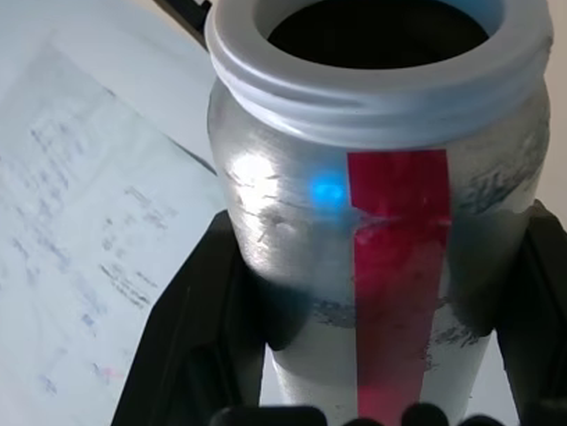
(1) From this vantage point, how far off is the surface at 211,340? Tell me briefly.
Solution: Close to 7.9 cm.
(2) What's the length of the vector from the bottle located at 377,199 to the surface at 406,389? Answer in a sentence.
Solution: My estimate is 4.6 cm.
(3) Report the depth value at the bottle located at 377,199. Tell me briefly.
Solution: Approximately 6.5 cm.
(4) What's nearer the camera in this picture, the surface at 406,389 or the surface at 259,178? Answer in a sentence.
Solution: It's the surface at 259,178.
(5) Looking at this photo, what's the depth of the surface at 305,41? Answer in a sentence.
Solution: Its depth is about 8.8 cm.
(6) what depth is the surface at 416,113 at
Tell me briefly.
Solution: About 5.8 cm.
